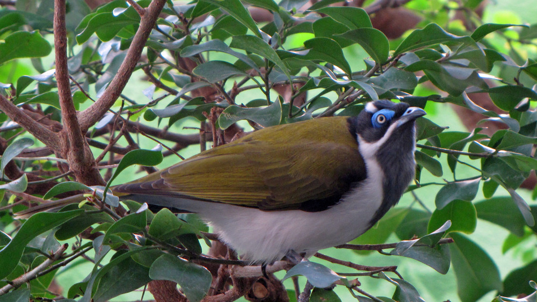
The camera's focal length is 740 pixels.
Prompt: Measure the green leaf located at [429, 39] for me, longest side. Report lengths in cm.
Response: 5.6 centimetres

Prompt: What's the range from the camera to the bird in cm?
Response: 63.1 centimetres

